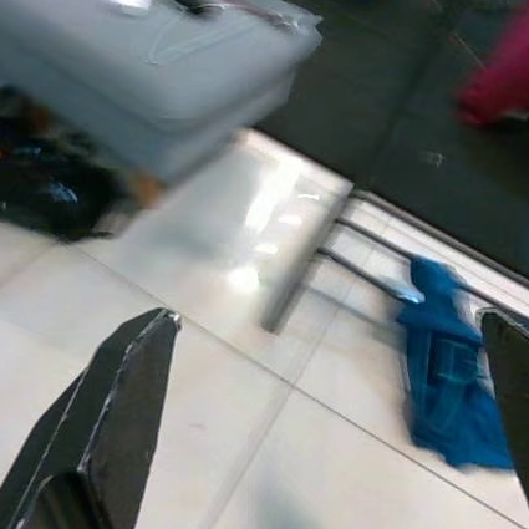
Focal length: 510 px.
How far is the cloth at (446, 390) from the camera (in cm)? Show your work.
True size ≈ 40.3 cm
Edges: (413, 259), (465, 464)
Size in the image = √((465 - 413)² + (464 - 259)²) = 211 px
Distance = focal length × true size / size in the image = 510 × 40.3 / 211 = 97.4 cm
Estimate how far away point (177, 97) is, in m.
0.816
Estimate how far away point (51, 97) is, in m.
0.892
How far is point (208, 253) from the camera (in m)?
1.027
